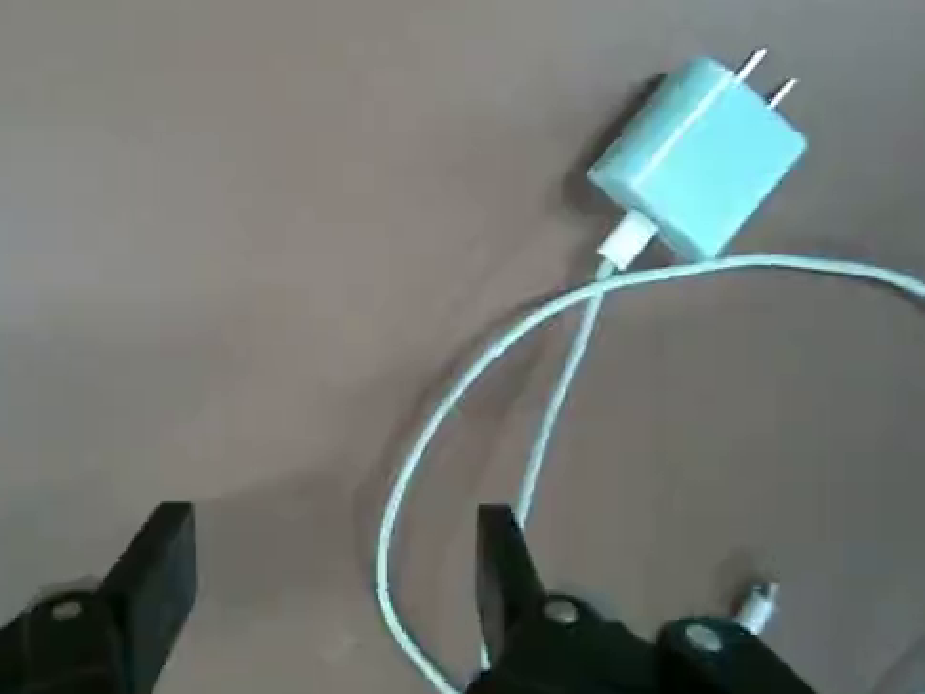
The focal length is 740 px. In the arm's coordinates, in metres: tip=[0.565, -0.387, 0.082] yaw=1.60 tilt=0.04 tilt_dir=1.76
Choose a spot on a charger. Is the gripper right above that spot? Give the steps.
Charger: pixel (706, 149)
Where the gripper would land: (346, 419)
Error right in the picture ≈ 0.100 m
Error up in the picture ≈ 0.083 m
Picture right, in the arm's axes = (cos(yaw), sin(yaw)) = (cos(1.60), sin(1.60)) = (-0.029, 1.000)
Picture up, in the arm's axes = (-sin(yaw), cos(yaw)) = (-1.000, -0.029)
Move = error right × picture right + error up × picture up = 0.100 × (-0.029, 1.000) + 0.083 × (-1.000, -0.029) = (-0.086, 0.098) m
Target = tip + move = (0.565, -0.387) + (-0.086, 0.098) = (0.479, -0.289) m
Length of the move = √((-0.086)² + 0.098²) = 0.130 m
Lined up (within 0.02 m)? 0.130 ≥ 0.02, so no
